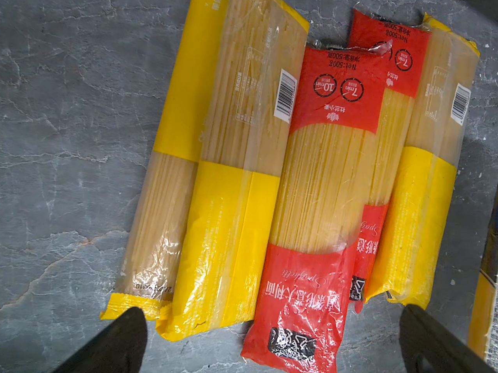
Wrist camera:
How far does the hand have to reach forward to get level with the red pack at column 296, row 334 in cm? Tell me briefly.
8.2 centimetres more.
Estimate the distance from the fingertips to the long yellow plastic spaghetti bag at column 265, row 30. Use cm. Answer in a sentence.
The long yellow plastic spaghetti bag at column 265, row 30 is 19.6 centimetres away.
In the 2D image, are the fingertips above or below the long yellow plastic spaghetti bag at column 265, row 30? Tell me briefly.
In the 2D image, the fingertips are below the long yellow plastic spaghetti bag at column 265, row 30.
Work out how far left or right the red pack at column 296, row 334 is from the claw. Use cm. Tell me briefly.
It's 2.0 centimetres to the right.
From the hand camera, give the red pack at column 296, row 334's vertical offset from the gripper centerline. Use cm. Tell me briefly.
Should be 12.6 centimetres down.
